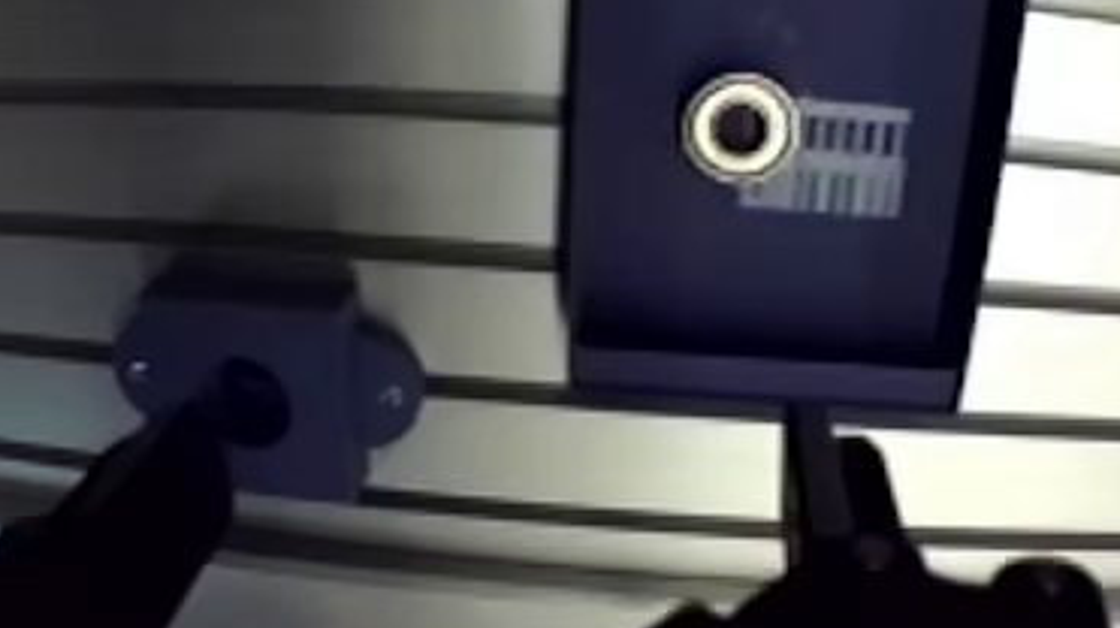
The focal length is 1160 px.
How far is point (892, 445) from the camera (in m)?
0.404
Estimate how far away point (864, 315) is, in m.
0.376
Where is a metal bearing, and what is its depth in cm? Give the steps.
Pixel: (741, 122)
Edges: (683, 128), (798, 128)
Span in pixels = 798 − 683 = 115 px
Physical span ≈ 3.4 cm
Depth = focal length × physical span / span in pixels = 1160 × 3.4 / 115 = 34.3 cm
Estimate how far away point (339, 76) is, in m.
0.349
